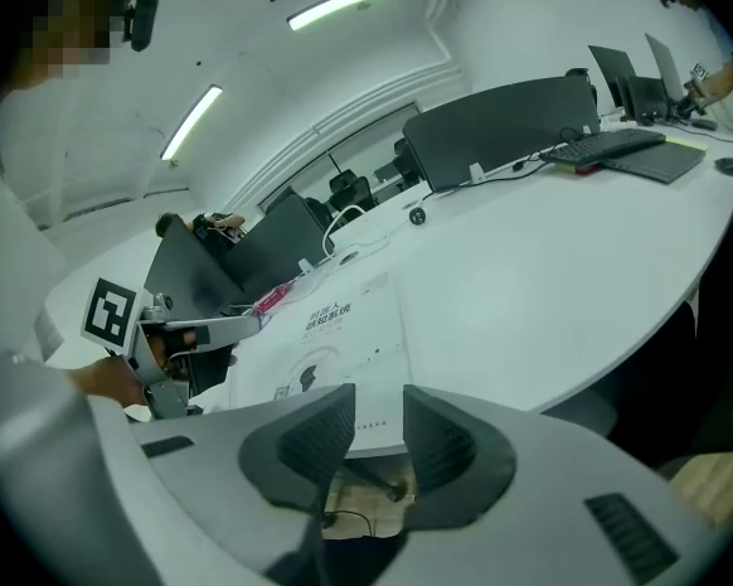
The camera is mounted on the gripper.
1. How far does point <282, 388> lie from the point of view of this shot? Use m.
0.237 m.
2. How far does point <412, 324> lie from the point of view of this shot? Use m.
0.205 m.
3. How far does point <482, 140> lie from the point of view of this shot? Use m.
0.409 m.
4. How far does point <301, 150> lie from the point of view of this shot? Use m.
2.573 m.
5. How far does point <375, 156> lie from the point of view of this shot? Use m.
3.009 m.
